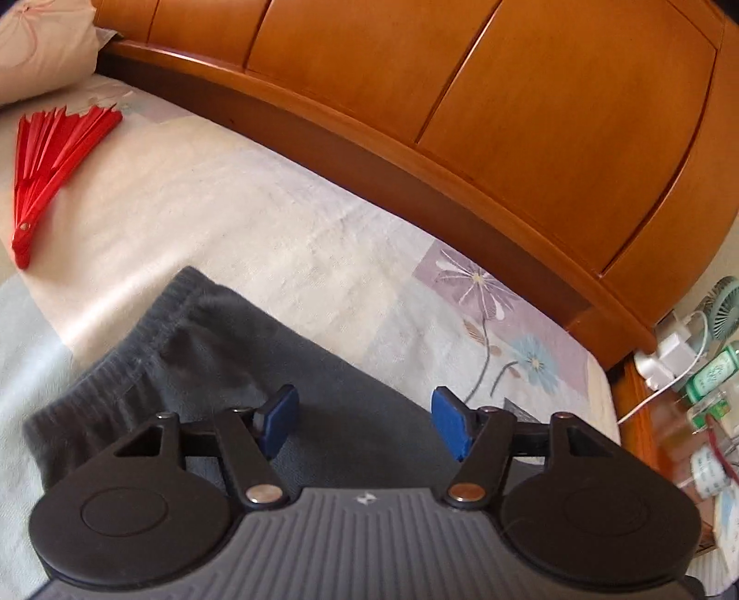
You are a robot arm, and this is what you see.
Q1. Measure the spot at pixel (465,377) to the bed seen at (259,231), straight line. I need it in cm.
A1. 19.9 cm

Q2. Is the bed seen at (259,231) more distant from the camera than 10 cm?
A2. yes

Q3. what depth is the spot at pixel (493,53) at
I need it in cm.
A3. 25.8 cm

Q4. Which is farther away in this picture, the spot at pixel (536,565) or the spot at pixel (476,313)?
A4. the spot at pixel (476,313)

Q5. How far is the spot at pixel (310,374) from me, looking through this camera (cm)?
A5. 17.3 cm

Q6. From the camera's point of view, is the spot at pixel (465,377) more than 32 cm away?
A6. no

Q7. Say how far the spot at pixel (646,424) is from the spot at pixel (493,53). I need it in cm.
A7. 44.9 cm

